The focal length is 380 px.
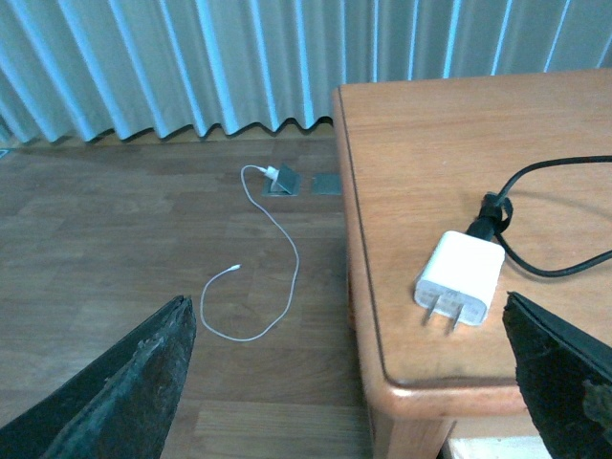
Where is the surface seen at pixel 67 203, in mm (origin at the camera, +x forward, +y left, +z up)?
(1293, 815, 109)

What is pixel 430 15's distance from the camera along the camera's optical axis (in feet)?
4.02

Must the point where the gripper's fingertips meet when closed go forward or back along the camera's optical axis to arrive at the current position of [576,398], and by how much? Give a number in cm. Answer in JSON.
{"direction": "back", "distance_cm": 2.6}

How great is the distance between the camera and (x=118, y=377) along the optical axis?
6.9cm

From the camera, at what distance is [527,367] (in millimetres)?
89

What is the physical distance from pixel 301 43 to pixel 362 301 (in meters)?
1.28

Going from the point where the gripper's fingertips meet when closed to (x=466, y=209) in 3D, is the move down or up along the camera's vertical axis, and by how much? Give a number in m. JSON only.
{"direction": "up", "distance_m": 0.040}

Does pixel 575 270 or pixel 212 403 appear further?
pixel 212 403

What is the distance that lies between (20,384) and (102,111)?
3.694 feet

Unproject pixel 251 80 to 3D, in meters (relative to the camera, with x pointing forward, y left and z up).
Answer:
(1.433, 0.207, 0.581)

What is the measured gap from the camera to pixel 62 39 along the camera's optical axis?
1.33 m

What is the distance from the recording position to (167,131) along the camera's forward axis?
5.163 ft

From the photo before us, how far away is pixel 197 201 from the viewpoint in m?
1.24

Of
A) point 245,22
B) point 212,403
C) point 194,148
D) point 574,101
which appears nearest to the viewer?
point 574,101

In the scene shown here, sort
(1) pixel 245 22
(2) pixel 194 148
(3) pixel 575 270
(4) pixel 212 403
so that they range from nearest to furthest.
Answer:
(3) pixel 575 270
(4) pixel 212 403
(1) pixel 245 22
(2) pixel 194 148

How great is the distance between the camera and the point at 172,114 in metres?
1.53

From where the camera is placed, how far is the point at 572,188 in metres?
0.30

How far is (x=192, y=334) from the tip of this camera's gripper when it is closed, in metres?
0.04

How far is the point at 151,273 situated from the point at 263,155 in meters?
0.64

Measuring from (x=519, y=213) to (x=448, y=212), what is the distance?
0.05m

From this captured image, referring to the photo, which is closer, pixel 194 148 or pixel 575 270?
pixel 575 270

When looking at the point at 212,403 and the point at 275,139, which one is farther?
the point at 275,139

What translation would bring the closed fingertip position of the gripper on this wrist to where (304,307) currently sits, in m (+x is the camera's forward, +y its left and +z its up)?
(0.778, 0.012, -0.145)

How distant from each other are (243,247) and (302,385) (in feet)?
1.44

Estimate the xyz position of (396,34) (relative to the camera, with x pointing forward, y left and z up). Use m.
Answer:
(1.279, -0.306, 0.676)

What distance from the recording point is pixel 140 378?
0.07 m

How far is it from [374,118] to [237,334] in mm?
586
